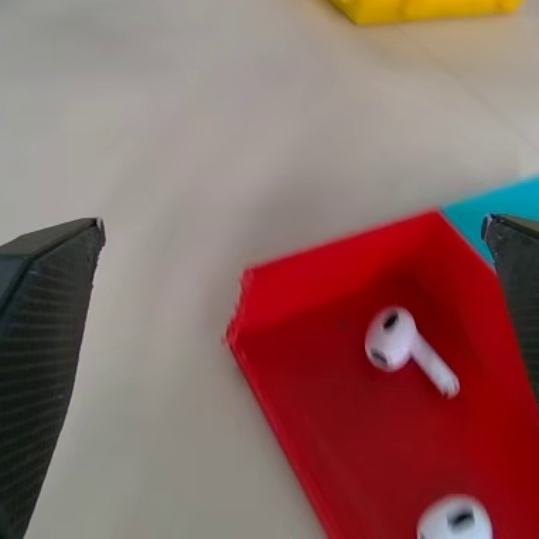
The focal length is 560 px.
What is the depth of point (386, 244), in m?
0.188
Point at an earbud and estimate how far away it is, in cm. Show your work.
Location: (457, 517)
Opposite edges: (422, 517), (488, 517)
Size in pixels = 488 − 422 = 66 px
Real size ≈ 1.7 cm
Depth = focal length × real size ÷ size in pixels = 560 × 1.7 ÷ 66 = 14.4 cm
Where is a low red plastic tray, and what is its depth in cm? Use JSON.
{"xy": [360, 485], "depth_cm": 15.4}
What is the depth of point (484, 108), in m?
0.311
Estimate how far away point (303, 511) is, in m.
0.148
